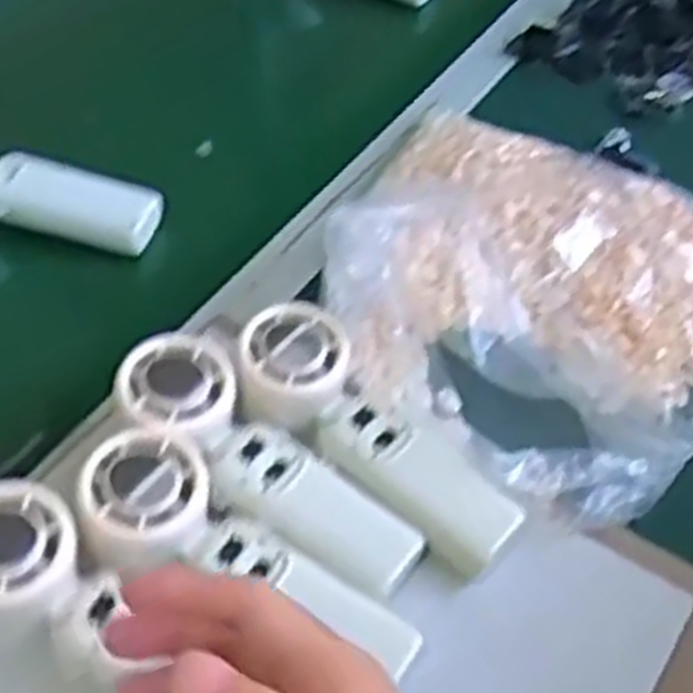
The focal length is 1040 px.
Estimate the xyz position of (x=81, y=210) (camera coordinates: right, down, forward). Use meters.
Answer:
(-0.164, -0.085, 0.655)

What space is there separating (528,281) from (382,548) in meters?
0.191

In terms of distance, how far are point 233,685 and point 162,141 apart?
1034 mm

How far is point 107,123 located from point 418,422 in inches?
33.01

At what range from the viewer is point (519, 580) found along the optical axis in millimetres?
508

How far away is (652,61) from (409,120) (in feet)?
0.709

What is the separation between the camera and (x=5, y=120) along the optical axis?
1160 mm

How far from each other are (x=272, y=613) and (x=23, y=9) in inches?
38.15

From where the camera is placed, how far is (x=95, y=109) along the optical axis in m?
1.216

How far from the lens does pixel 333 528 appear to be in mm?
488

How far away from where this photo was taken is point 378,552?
0.482 m

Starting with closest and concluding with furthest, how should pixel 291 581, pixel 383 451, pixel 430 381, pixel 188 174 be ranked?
pixel 291 581 → pixel 383 451 → pixel 430 381 → pixel 188 174

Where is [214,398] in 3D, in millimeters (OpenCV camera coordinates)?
(-62, 24, 502)

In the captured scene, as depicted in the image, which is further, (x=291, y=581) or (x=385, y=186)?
(x=385, y=186)

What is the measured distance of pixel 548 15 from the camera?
83.7 cm

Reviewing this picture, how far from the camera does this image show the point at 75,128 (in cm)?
121.2

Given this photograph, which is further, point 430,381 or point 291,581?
point 430,381

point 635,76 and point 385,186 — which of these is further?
point 635,76

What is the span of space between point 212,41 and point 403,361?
768mm

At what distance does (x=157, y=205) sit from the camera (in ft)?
2.180

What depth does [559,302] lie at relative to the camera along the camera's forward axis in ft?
1.969

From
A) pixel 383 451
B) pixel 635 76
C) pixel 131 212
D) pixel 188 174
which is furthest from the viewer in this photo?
pixel 188 174

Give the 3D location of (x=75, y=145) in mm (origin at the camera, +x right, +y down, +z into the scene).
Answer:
(-315, -234, 1222)
